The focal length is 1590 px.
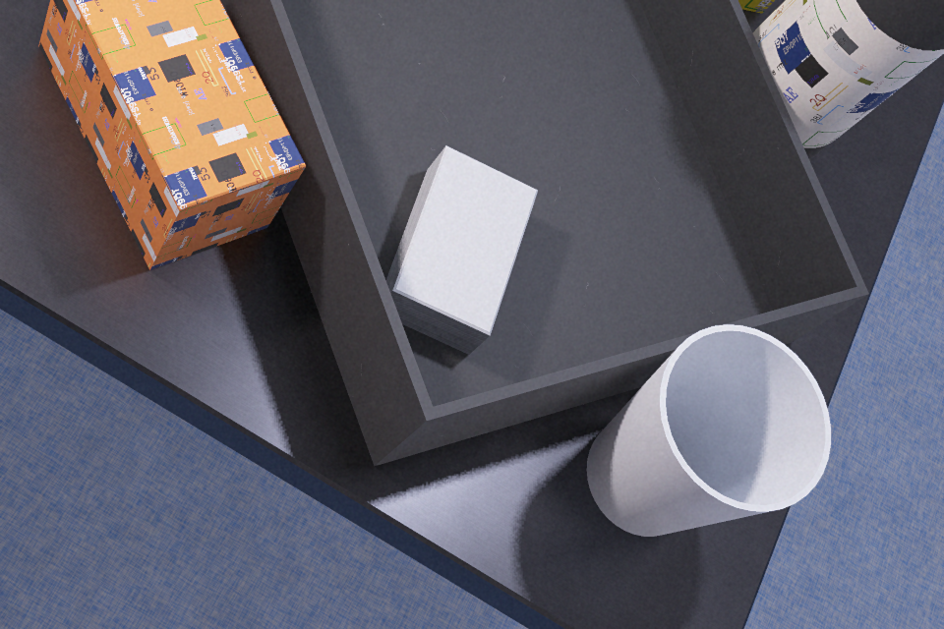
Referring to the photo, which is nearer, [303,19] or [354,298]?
[354,298]

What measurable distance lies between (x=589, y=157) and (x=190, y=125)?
25.0cm

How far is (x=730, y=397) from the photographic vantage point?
790 mm

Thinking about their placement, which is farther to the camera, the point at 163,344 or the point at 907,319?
the point at 907,319

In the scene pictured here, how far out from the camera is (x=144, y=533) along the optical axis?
147.7 cm

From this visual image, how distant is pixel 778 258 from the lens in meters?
0.872

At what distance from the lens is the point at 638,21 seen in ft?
3.033

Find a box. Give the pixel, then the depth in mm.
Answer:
[172, 119], 714 mm

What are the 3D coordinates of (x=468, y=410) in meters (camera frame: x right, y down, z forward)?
(-0.002, 0.043, 0.718)

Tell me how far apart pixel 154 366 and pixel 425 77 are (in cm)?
22.4

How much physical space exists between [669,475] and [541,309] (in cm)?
14.3

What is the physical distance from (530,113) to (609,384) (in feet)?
0.555

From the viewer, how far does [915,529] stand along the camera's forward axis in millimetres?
1796

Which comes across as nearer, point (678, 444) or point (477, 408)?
point (477, 408)

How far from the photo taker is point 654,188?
886mm

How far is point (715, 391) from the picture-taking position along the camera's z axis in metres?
0.792

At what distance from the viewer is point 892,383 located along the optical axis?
185.7 centimetres

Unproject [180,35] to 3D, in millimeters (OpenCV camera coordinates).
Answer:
(-134, -128, 730)
